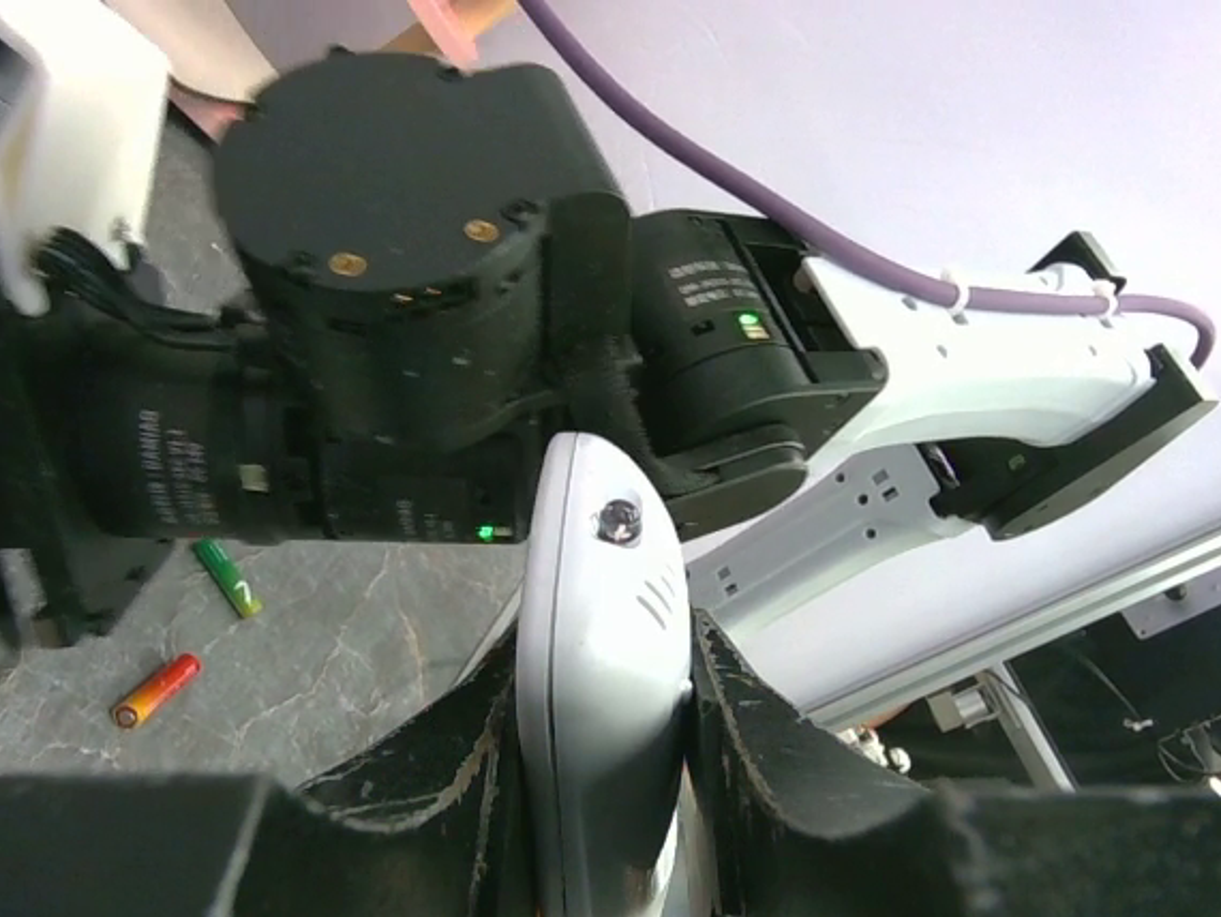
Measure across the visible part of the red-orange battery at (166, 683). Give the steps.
Actual size ≈ 4.1 cm
Edge pixels: (116, 723), (199, 658)
Size in pixels = √((199 - 116)² + (723 - 658)²) = 105 px
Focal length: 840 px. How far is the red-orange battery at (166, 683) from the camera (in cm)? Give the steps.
Distance = focal length · actual size / size in pixels = 840 · 4.1 / 105 = 32.8 cm
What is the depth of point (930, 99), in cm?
73.3
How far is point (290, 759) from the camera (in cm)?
38.6
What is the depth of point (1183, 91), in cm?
71.1
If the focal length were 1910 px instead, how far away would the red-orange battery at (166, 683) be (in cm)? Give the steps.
Distance = focal length · actual size / size in pixels = 1910 · 4.1 / 105 = 74.6 cm
